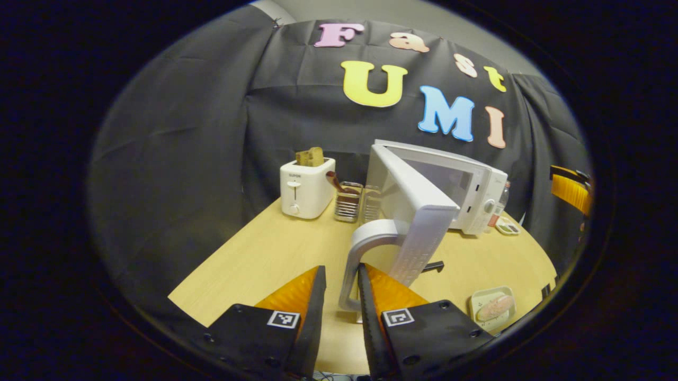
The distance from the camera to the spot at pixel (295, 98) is 73.6 cm.
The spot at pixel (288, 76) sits 68.2 cm from the camera.
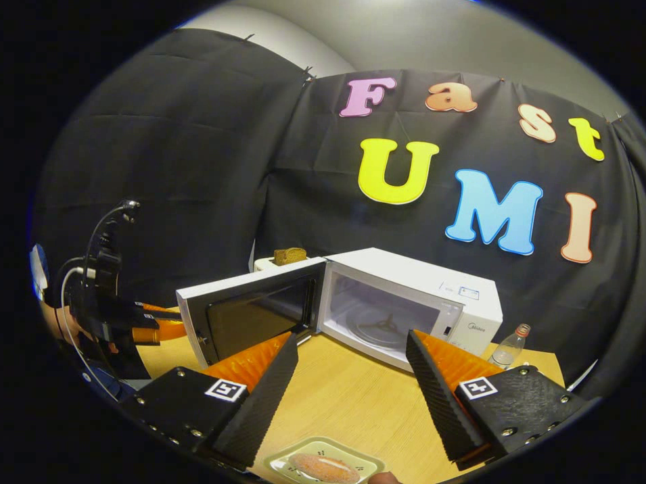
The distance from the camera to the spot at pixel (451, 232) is 68.7 cm.
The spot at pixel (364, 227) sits 91.4 cm from the camera.
